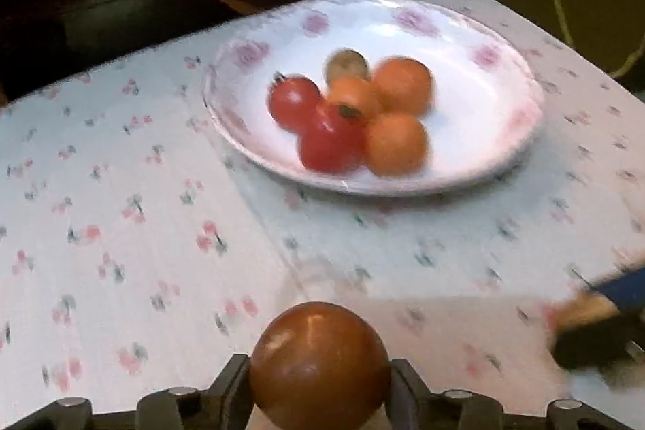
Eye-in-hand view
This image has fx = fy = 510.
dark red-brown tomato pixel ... <319, 370>
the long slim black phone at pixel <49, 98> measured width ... Not in frame.
